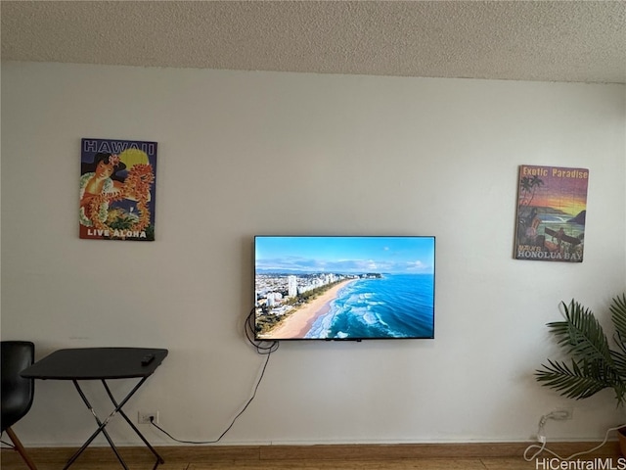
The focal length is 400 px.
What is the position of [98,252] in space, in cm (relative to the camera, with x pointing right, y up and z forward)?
(-130, -10, 240)

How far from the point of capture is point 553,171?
2527mm

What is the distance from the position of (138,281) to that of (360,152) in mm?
1590

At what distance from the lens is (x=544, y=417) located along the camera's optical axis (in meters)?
2.57

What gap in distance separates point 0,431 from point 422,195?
8.78 ft

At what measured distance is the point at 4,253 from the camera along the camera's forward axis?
2.37 metres

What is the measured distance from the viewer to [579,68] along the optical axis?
2.34m

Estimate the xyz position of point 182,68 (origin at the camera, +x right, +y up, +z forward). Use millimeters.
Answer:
(-800, 1022, 2422)

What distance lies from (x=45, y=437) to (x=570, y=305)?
340 centimetres

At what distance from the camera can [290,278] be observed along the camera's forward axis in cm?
235

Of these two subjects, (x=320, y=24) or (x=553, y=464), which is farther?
(x=553, y=464)

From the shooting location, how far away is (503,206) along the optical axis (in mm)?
2543

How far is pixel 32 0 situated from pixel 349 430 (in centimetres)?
284

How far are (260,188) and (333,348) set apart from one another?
3.62ft

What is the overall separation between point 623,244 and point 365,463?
86.2 inches

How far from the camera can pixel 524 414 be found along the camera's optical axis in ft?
8.44

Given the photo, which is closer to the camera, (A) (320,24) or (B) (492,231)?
(A) (320,24)

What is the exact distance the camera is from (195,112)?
243 centimetres

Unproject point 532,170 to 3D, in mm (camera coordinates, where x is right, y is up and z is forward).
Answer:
(1401, 409, 2521)

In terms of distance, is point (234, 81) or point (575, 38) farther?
point (234, 81)

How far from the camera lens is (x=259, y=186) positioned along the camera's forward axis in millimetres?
2457
